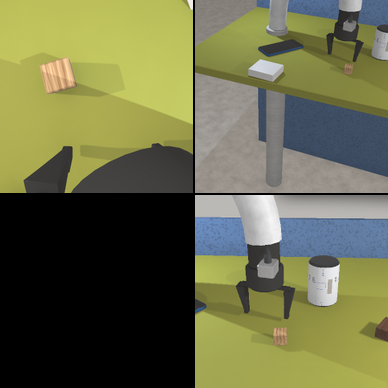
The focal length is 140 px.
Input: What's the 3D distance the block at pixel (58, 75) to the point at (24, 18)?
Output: 9.2 centimetres
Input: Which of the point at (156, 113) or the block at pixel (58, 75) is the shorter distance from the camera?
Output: the block at pixel (58, 75)
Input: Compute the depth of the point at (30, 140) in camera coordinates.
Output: 13.6 centimetres
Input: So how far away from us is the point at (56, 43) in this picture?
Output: 13.3 centimetres
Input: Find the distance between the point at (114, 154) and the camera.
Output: 14.5 centimetres
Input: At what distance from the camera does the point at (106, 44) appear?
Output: 13.8 centimetres
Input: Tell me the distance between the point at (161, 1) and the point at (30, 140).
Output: 23.9 centimetres
